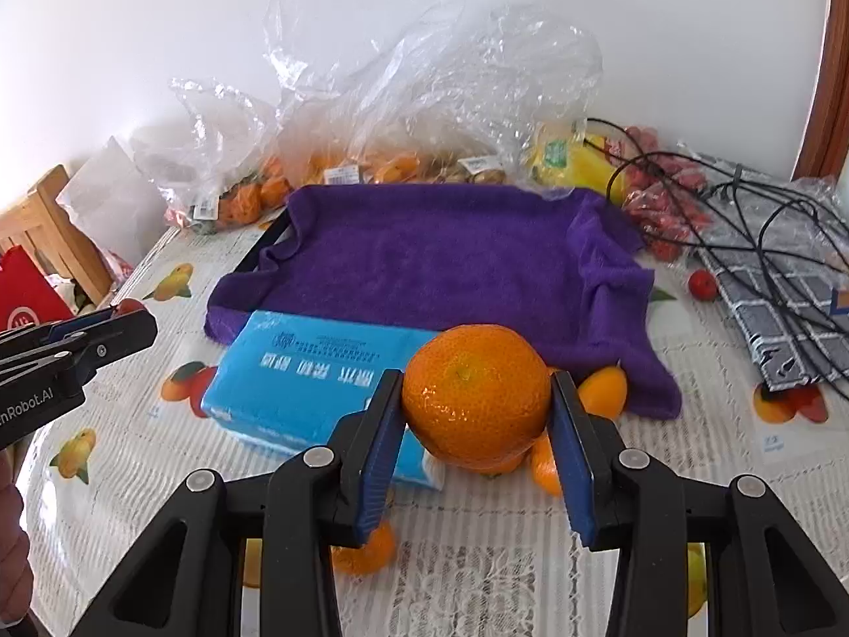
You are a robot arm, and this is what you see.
The bigger orange at <477, 396> is roughly 4 cm across.
Of the two, the small orange at <375, 553> and the bigger orange at <477, 396>, the one nearest the camera is the bigger orange.
Out of the purple towel at <430, 257> and the small red fruit at <703, 286>, closest to the camera is the small red fruit.
